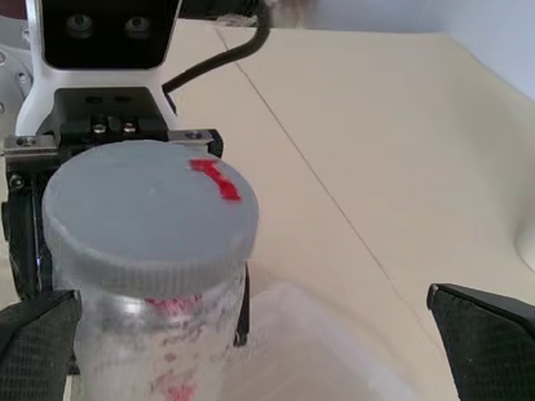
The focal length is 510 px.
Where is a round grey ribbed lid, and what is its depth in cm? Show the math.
Location: (146, 219)
Endpoints: (44, 219), (257, 219)
Apparent span = 257 - 44 = 213 px
Physical span ~ 4.6 cm
Depth = focal length * physical span / apparent span = 510 * 4.6 / 213 = 11.0 cm
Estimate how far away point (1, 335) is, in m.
0.074
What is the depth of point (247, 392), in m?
0.311
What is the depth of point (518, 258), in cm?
45.1
